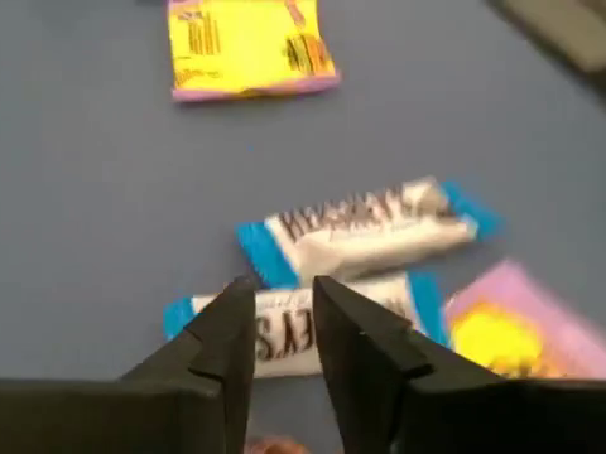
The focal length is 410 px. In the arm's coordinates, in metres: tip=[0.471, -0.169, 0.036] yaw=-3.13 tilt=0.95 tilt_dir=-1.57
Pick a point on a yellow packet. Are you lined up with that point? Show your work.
Yellow packet: at (244, 47)
Going straight down, the gripper lands at: (280, 325)
Error right in the picture ≈ -0.011 m
Error up in the picture ≈ 0.140 m
Picture right, in the arm's axes = (cos(yaw), sin(yaw)) = (cos(-3.13), sin(-3.13)) = (-1.000, -0.012)
Picture up, in the arm's axes = (-sin(yaw), cos(yaw)) = (0.012, -1.000)
Move = error right * picture right + error up * picture up = -0.011 * (-1.000, -0.012) + 0.140 * (0.012, -1.000) = (0.013, -0.140) m
Goal = tip + move = (0.471, -0.169) + (0.013, -0.140) = (0.484, -0.309) m
Distance to move = sqrt(0.013^2 + (-0.140)^2) = 0.141 m
Lined up (within 0.02 m)? 0.141 >= 0.02, so no
